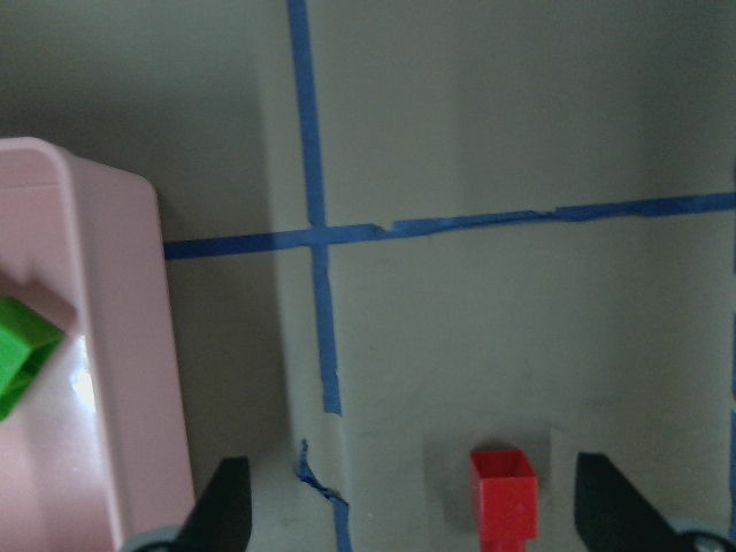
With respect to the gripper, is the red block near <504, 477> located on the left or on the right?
It's right for the red block near <504, 477>.
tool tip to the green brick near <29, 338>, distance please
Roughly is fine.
Approximately 22 centimeters.
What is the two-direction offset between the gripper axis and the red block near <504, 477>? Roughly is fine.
Shift 6 centimeters right and 6 centimeters down.
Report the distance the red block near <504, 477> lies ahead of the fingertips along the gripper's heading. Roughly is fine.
12 centimeters.
